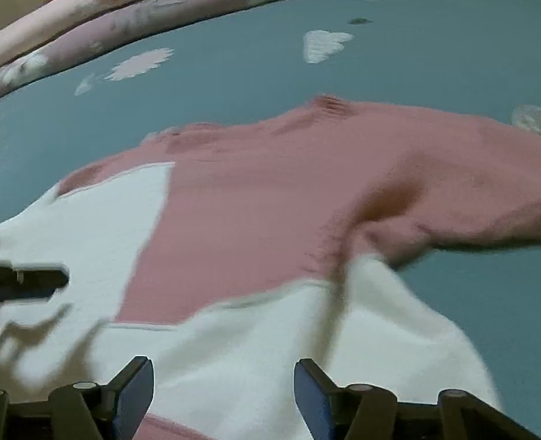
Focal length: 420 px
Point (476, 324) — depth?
0.224 metres
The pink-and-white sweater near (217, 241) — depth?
0.331 metres
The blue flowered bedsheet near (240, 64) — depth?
0.612 metres
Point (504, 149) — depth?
0.314 metres
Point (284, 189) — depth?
0.355 metres
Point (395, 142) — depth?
0.360 metres
